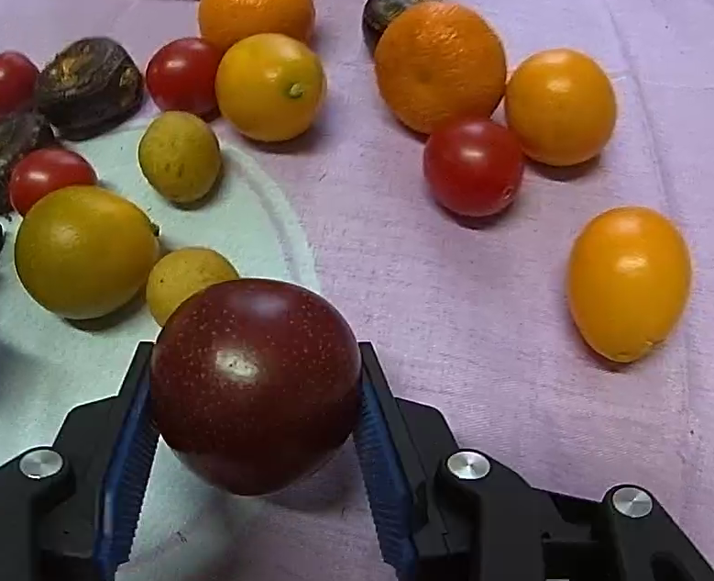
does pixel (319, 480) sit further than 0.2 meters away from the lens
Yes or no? no
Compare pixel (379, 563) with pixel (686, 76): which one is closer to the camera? pixel (379, 563)
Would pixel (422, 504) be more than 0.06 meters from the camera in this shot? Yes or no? yes
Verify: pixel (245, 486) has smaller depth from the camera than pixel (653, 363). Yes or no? yes
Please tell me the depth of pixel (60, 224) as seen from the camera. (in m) 0.134 meters
